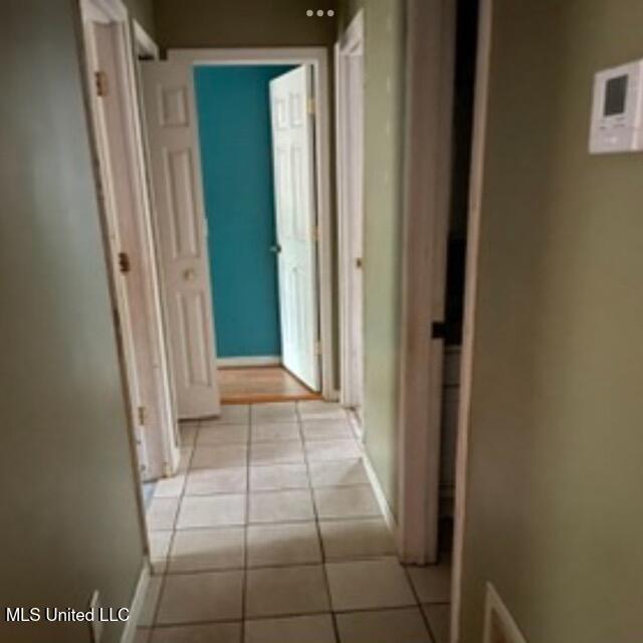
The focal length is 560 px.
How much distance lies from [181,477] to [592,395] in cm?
235

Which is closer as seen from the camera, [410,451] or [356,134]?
[410,451]

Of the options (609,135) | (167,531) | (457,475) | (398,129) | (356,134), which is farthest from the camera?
(356,134)

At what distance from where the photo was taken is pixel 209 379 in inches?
135

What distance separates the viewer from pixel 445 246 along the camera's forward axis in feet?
6.21

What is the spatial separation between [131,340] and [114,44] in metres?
1.25

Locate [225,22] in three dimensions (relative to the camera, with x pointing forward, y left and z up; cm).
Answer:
(306, 52, 163)

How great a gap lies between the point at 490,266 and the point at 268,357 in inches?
134

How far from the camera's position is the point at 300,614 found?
6.34 ft

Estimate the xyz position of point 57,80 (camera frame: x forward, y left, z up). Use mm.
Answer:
(1396, 655, 597)

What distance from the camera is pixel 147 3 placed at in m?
2.82

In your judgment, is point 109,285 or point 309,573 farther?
point 309,573

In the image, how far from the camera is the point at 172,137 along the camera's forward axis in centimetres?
300

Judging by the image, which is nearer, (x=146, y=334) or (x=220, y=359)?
(x=146, y=334)

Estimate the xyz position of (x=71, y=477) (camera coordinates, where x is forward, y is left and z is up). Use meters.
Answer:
(1.34, 0.60, -0.37)

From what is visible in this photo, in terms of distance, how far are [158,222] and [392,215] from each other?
1540 mm

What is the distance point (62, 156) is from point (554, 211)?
45.2 inches

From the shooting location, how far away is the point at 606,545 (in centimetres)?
87

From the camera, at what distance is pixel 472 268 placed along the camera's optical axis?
1324 millimetres

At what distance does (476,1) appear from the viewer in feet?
6.52

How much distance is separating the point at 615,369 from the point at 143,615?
5.89 feet

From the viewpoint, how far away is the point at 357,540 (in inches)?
91.4

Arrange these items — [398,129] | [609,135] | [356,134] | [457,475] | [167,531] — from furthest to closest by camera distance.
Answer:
1. [356,134]
2. [167,531]
3. [398,129]
4. [457,475]
5. [609,135]
